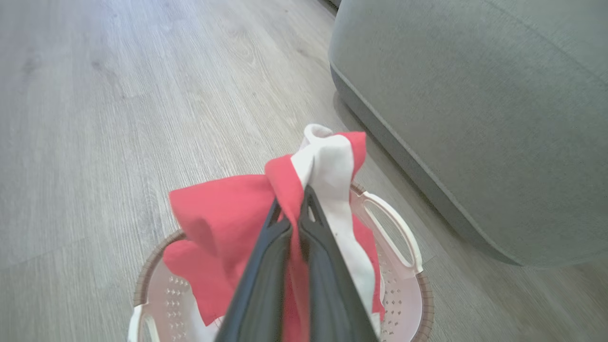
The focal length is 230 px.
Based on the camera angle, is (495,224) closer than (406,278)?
No

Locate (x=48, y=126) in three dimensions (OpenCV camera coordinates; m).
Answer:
(-0.558, -0.081, 0.484)

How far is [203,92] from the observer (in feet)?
1.946

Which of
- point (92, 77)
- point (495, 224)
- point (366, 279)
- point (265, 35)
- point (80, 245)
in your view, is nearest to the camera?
point (366, 279)

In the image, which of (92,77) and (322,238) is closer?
(322,238)

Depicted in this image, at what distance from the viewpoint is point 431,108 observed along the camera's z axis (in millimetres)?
351

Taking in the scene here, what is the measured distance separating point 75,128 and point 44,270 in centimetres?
29.8

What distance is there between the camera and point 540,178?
0.875ft

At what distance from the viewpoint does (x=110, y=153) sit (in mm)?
472

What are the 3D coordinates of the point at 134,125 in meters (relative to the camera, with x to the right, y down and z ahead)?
(-0.377, -0.087, 0.515)

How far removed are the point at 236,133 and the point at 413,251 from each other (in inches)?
16.90

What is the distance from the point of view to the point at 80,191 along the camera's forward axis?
0.425 metres

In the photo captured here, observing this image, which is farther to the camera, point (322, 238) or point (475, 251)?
point (475, 251)

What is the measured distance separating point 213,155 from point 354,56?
35.5 centimetres

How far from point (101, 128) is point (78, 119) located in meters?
0.065

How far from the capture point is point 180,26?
727 millimetres

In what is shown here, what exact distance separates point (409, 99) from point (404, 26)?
0.109 m

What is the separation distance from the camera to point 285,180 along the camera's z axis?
0.094m

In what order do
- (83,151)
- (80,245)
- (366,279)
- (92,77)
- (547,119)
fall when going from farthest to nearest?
1. (92,77)
2. (83,151)
3. (80,245)
4. (547,119)
5. (366,279)

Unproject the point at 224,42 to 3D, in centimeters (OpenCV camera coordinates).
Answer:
(-23.7, -37.3, 71.0)

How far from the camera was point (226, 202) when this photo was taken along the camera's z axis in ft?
0.369

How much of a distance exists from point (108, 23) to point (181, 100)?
43.9cm

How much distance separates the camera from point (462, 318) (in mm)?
398
